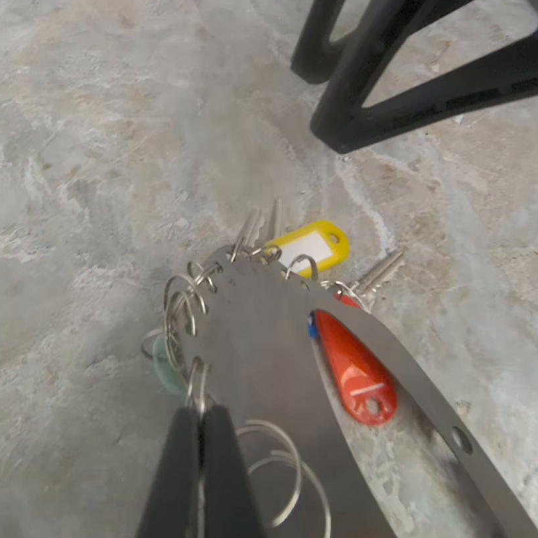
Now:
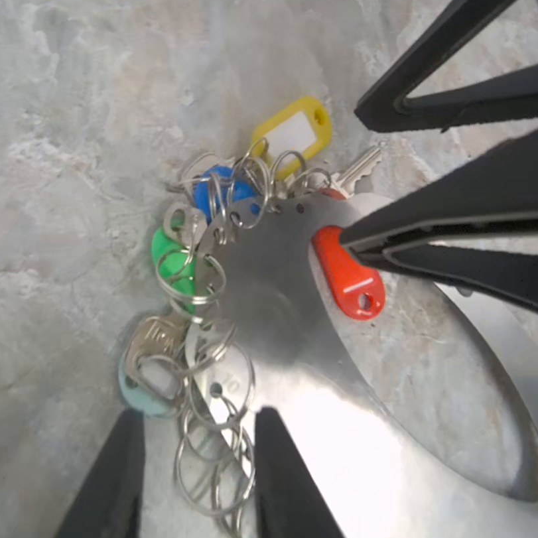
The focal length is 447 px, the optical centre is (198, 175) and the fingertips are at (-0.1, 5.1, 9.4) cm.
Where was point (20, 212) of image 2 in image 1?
[92, 320]
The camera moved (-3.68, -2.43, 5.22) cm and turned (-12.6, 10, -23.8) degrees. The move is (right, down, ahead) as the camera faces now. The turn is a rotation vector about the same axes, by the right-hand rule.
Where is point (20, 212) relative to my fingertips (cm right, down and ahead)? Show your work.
Same point in image 1: (92, 320)
Lens distortion: small, but non-square pixels can throw off triangulation
Estimated depth ≈ 14.3 cm
Right of the camera = (x - centre x) × depth / focal length = (20 - 198) × 14.3 / 447 = -5.7 cm
Down from the camera = (y - centre y) × depth / focal length = (212 - 175) × 14.3 / 447 = 1.2 cm
Offset = (right, down, depth) - fingertips = (-5.7, 1.2, 14.3) - (-0.1, 5.1, 9.4) = (-5.6, -3.9, 4.9) cm
Between the fingers? no
